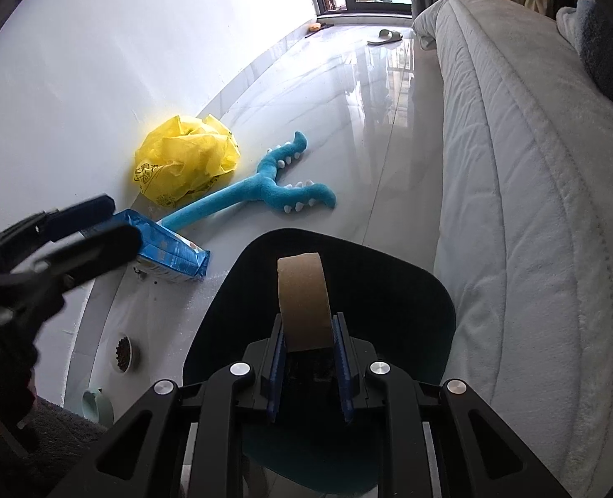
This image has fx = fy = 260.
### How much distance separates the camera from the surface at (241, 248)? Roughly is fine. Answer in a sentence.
I'd estimate 24 inches.

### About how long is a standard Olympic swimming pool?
A standard Olympic swimming pool is 50 metres long.

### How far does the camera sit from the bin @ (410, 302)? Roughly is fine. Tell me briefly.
Depth: 8 inches.

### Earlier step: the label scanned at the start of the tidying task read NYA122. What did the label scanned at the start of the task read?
The label read NYA122.

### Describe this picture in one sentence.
A black gripper holds a small brown object above a dark container on a shiny pale floor, with various items along the wall on the left and a padded pale grey piece of furniture on the right.

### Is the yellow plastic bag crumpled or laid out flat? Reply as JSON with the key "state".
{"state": "crumpled"}

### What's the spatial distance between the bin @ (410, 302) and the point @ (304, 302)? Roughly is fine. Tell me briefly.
About 5 inches, straight-line.

